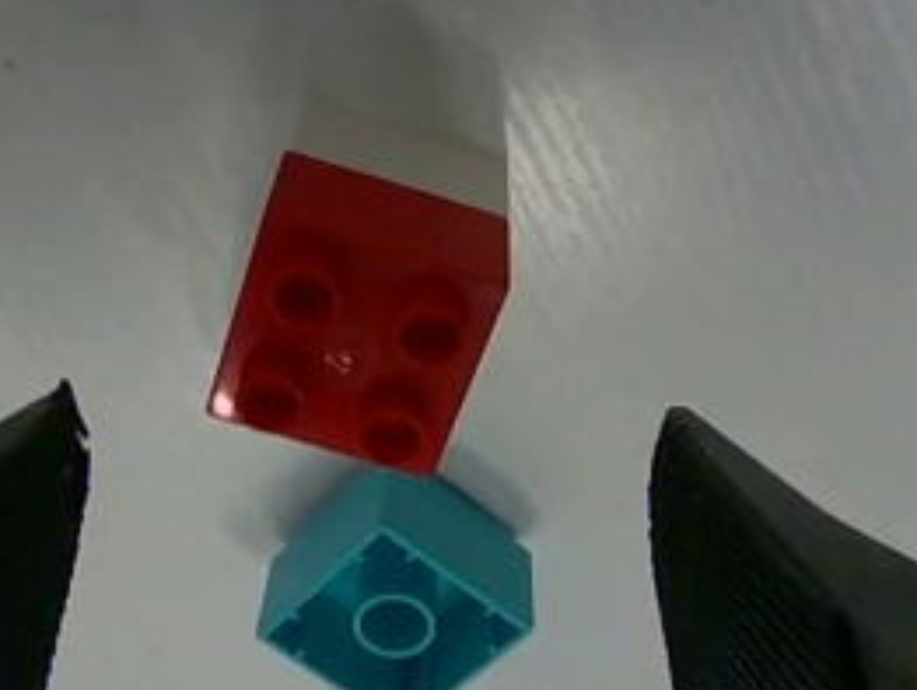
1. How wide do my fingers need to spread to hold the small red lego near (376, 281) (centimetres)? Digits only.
3.1
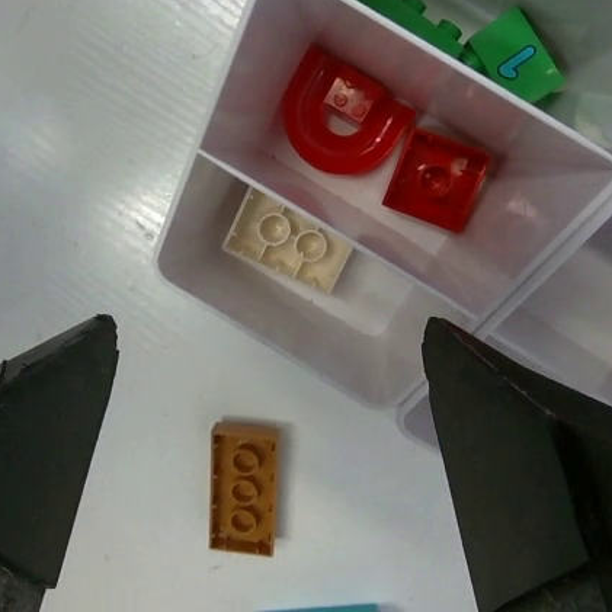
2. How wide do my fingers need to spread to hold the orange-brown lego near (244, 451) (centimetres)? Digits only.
3.2
